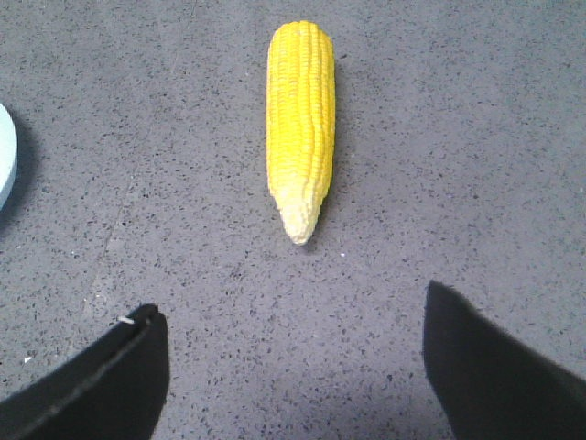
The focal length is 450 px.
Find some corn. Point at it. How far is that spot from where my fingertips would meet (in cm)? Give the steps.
Where the fingertips would meet: pixel (301, 333), depth ≈ 11.7 cm
Corn: pixel (299, 71), depth ≈ 31.2 cm
Forward = object depth − fingertip depth = 31.2 − 11.7 = 19.5 cm
Right of the fingertips ≈ 0.4 cm
Down from the fingertips ≈ -12.7 cm
Straight-line distance = √(forward² + right² + down²) = √(19.5² + 0.4² + (-12.7)²) = 23.3 cm
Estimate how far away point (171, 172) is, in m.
0.319
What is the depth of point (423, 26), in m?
0.419
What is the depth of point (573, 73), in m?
0.382
